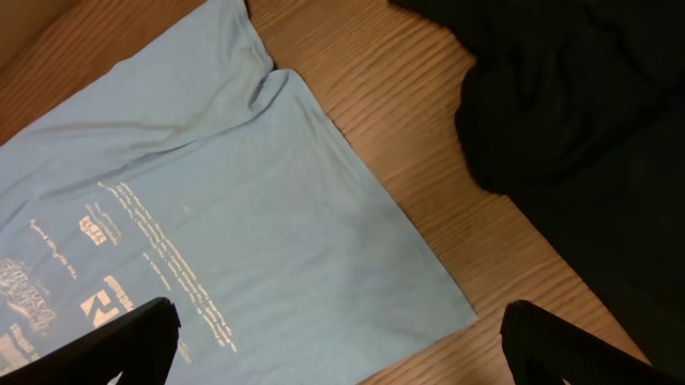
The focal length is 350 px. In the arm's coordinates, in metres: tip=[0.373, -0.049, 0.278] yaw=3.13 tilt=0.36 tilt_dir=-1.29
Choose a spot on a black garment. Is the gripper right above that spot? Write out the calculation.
Black garment: at (569, 121)
Spot straight below the gripper: (369, 202)
Error right in the picture ≈ 0.179 m
Error up in the picture ≈ 0.082 m
Picture right, in the arm's axes = (cos(yaw), sin(yaw)) = (cos(3.13), sin(3.13)) = (-1.000, 0.012)
Picture up, in the arm's axes = (-sin(yaw), cos(yaw)) = (-0.012, -1.000)
Move = error right × picture right + error up × picture up = 0.179 × (-1.000, 0.012) + 0.082 × (-0.012, -1.000) = (-0.180, -0.080) m
Goal = tip + move = (0.373, -0.049) + (-0.180, -0.080) = (0.193, -0.129) m
Length of the move = √((-0.180)² + (-0.080)²) = 0.197 m
Lined up (within 0.02 m)? 0.197 ≥ 0.02, so no
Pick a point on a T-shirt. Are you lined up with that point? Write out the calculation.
T-shirt: at (194, 196)
Spot straight below the gripper: (369, 202)
Error right in the picture ≈ -0.205 m
Error up in the picture ≈ 0.003 m
Picture right, in the arm's axes = (cos(yaw), sin(yaw)) = (cos(3.13), sin(3.13)) = (-1.000, 0.012)
Picture up, in the arm's axes = (-sin(yaw), cos(yaw)) = (-0.012, -1.000)
Move = error right × picture right + error up × picture up = -0.205 × (-1.000, 0.012) + 0.003 × (-0.012, -1.000) = (0.205, -0.005) m
Goal = tip + move = (0.373, -0.049) + (0.205, -0.005) = (0.578, -0.054) m
Length of the move = √(0.205² + (-0.005)²) = 0.205 m
Lined up (within 0.02 m)? 0.205 ≥ 0.02, so no
